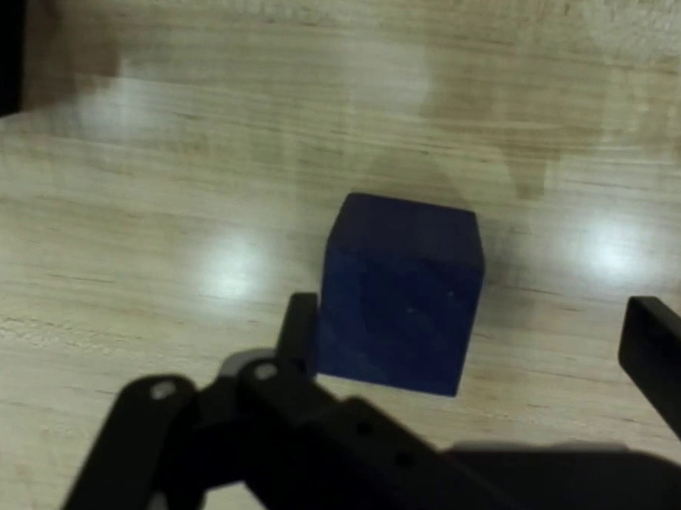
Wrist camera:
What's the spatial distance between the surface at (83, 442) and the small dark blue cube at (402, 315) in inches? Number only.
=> 8.4
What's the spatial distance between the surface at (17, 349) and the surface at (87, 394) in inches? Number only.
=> 1.5
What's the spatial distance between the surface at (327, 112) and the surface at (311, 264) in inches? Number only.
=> 2.5
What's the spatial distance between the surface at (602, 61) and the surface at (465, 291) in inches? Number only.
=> 3.6
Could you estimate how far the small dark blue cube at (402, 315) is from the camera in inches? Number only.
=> 6.9
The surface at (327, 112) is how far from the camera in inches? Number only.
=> 8.0
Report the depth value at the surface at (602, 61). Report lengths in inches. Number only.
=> 7.1
